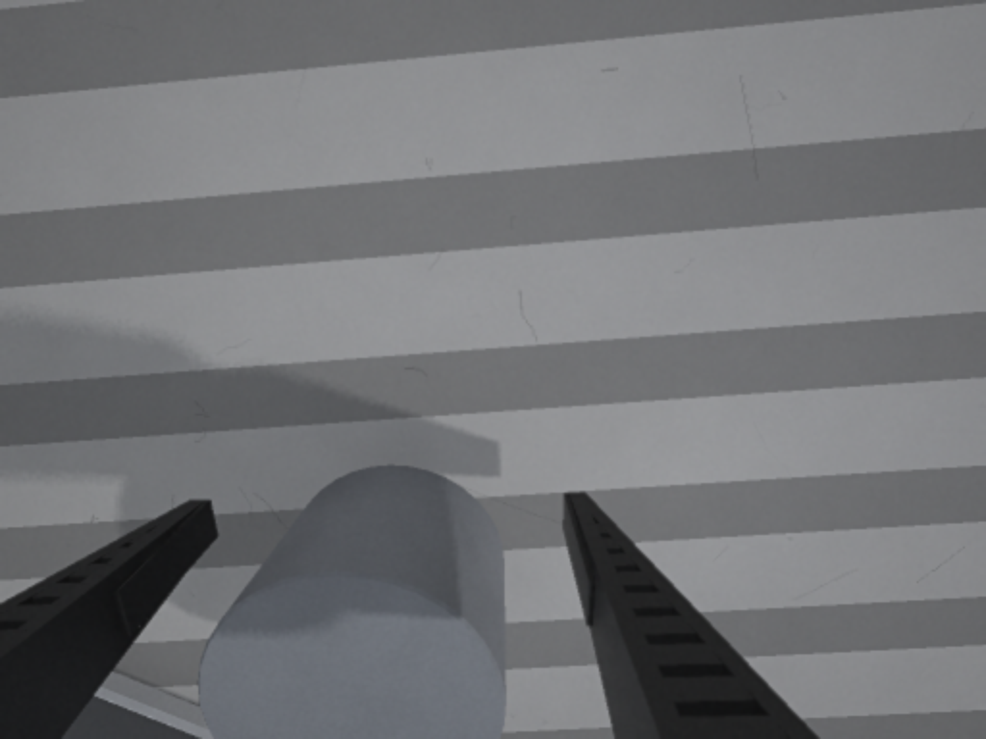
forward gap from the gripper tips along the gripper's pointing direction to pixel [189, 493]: 2 centimetres
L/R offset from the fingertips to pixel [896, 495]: 13 centimetres to the right
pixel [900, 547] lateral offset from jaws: 14 centimetres to the right
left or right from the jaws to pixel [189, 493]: left
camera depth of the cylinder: 9 centimetres
